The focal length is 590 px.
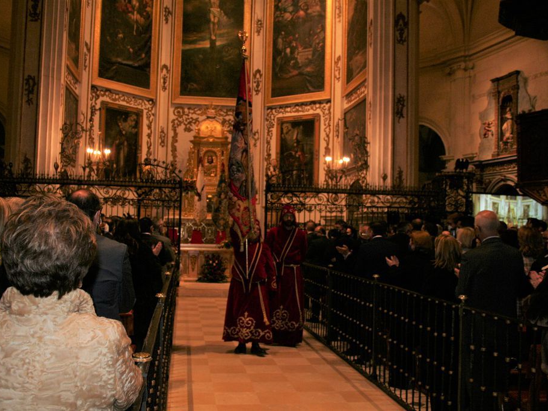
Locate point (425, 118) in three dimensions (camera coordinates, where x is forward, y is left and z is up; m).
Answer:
(22.61, -5.81, 3.32)

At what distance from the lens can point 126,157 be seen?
21.0m

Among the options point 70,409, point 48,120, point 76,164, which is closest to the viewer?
point 70,409

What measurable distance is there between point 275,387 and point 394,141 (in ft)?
36.0

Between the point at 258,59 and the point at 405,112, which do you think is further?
the point at 258,59

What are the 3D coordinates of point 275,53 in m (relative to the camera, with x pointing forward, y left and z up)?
(22.07, -0.04, 5.73)

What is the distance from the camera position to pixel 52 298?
1.70 m

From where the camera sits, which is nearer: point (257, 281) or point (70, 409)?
point (70, 409)

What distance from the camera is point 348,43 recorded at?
776 inches

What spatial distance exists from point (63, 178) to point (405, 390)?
28.0 ft

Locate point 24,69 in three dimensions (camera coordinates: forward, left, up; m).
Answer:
(15.18, 6.51, 3.55)

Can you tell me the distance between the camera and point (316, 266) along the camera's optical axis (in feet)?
28.7

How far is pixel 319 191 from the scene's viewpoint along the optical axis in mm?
11584

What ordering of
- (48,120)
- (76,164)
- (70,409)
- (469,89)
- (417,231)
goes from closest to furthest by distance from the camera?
(70,409) → (417,231) → (48,120) → (76,164) → (469,89)

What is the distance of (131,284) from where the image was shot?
12.1 feet

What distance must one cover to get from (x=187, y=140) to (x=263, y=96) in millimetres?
3314

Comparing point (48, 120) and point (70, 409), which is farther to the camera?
point (48, 120)

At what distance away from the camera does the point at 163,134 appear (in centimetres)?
2173

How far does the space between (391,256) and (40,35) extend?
12.4 metres

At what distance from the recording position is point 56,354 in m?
1.63

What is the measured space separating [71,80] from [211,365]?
1343 centimetres

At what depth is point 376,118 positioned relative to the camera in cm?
1622

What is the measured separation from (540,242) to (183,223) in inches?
464
